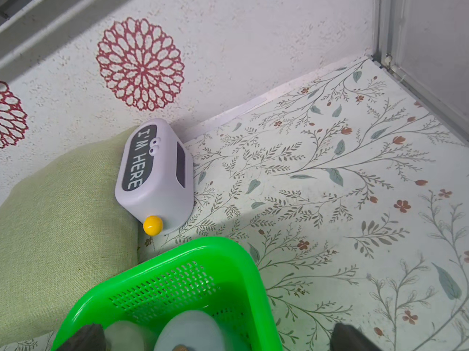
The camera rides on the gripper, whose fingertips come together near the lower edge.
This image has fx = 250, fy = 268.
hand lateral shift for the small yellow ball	Left 10.4 centimetres.
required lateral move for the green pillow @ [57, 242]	Left.
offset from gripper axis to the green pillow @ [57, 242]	Left 24.9 centimetres, then down 13.6 centimetres.
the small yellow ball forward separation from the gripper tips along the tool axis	26.6 centimetres.
